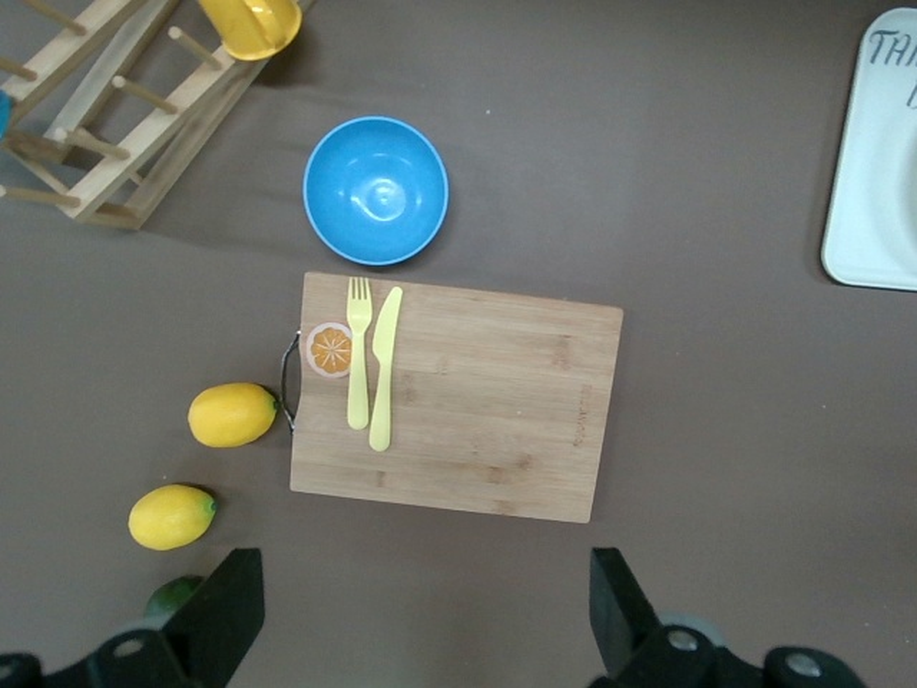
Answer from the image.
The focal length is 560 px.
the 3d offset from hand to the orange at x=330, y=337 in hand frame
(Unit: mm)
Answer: left by 127 millimetres, up by 39 millimetres and forward by 411 millimetres
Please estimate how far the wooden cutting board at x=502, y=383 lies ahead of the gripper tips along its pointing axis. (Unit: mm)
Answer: roughly 419 millimetres
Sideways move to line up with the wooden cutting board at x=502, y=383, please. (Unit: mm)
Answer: right by 50 millimetres
